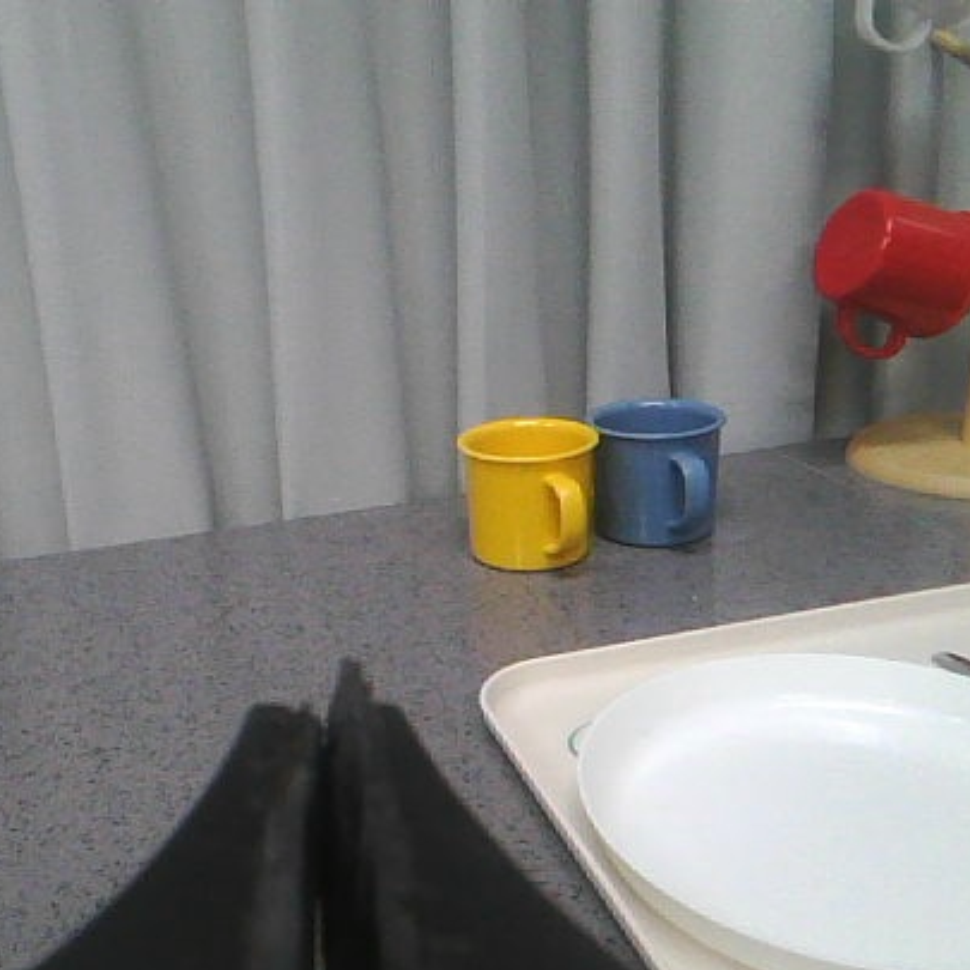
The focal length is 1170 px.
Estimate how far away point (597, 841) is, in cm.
41.8
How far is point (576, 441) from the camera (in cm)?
66.9
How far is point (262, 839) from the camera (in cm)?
8.5
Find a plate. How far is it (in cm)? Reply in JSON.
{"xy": [868, 827], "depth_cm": 41.3}
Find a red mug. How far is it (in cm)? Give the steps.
Pixel: (906, 262)
Edge pixels: (879, 357), (918, 202)
Span in the image = sqrt((918 - 879)^2 + (357 - 202)^2) = 160 px
Actual span: about 9.7 cm
Distance = focal length * actual span / span in the image = 1170 * 9.7 / 160 = 70.9 cm
